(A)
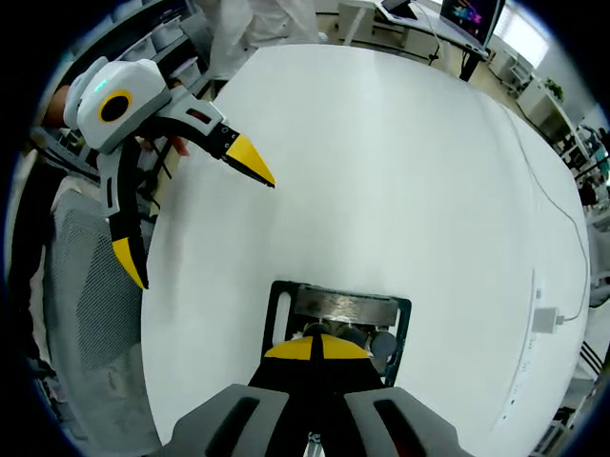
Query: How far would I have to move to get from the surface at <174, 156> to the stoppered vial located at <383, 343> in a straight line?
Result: 158 centimetres
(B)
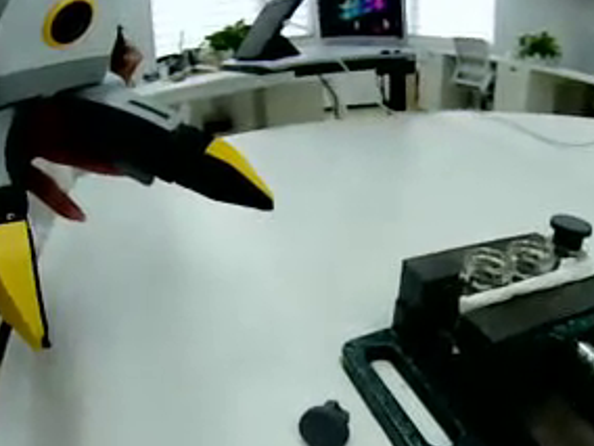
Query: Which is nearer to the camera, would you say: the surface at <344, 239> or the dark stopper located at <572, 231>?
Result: The dark stopper located at <572, 231>
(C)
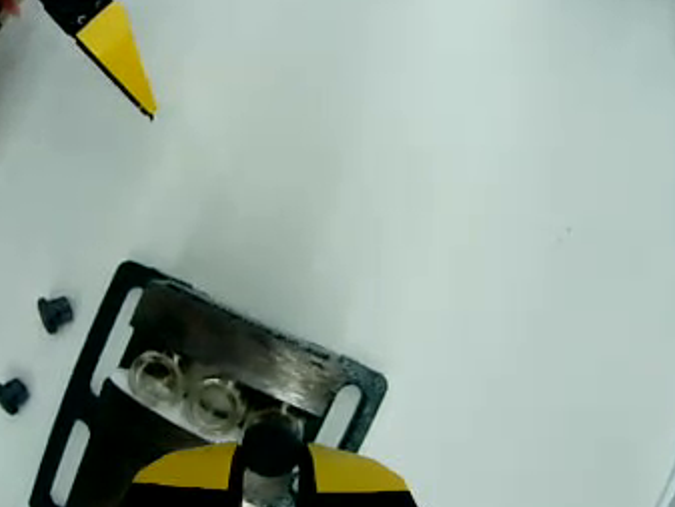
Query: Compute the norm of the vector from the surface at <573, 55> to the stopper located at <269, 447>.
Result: 30 centimetres
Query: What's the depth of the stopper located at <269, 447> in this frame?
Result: 11 centimetres
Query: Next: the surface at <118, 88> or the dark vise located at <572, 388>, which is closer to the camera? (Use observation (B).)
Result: The dark vise located at <572, 388>
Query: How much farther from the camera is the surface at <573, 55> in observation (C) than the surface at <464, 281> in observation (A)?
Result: 7 centimetres
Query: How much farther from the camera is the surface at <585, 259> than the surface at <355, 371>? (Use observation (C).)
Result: 4 centimetres
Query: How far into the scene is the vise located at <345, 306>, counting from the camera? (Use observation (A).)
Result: 14 centimetres
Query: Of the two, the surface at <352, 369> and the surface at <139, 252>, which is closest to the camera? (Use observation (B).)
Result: The surface at <352, 369>
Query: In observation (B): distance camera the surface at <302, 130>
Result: 62 centimetres
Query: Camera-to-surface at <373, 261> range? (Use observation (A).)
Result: 19 centimetres
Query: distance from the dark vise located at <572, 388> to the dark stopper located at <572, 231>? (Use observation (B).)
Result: 6 centimetres
